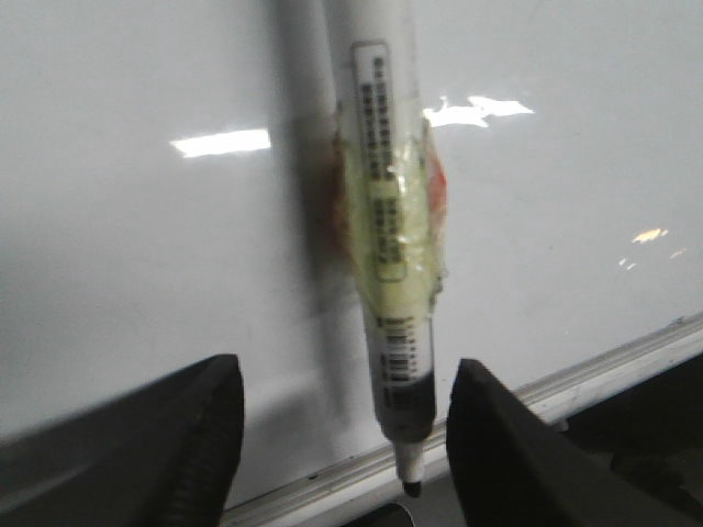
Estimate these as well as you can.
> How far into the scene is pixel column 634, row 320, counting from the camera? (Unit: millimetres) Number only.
210
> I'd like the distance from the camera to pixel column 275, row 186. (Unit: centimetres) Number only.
11.1
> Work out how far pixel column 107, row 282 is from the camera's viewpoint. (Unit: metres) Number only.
0.101
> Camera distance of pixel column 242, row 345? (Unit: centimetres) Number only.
12.0
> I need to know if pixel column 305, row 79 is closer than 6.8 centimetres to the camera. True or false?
False
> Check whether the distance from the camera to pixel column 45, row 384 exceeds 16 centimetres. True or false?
False
